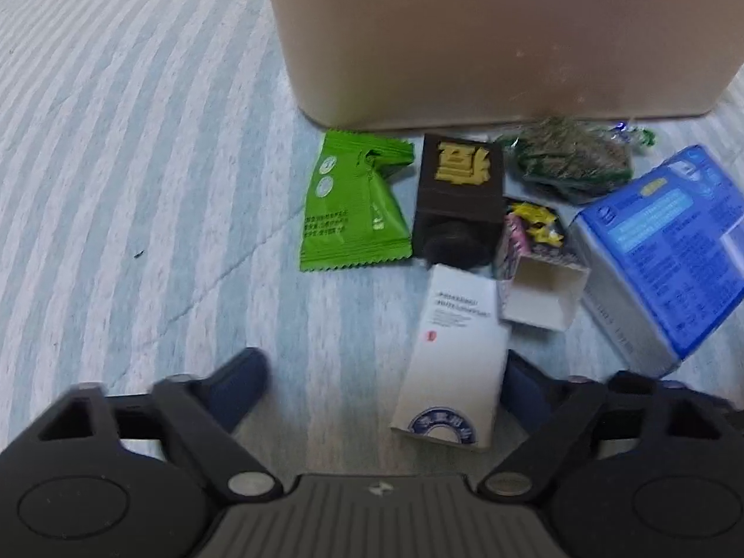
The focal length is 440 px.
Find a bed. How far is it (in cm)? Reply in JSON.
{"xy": [87, 161], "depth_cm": 19.2}
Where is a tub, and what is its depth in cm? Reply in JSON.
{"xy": [498, 26], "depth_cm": 15.0}
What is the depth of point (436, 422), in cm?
12.8
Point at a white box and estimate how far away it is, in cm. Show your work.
Pixel: (454, 361)
Opposite edges: (413, 347), (504, 369)
Span in the image = √((504 − 413)² + (369 − 347)²) = 94 px
Physical span ≈ 3.0 cm
Distance from the camera = focal length × physical span ÷ span in the image = 440 × 3.0 ÷ 94 = 14.0 cm
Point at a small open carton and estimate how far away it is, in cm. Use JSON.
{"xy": [542, 291], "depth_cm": 12.6}
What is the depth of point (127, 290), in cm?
15.9
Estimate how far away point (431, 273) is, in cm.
15.2
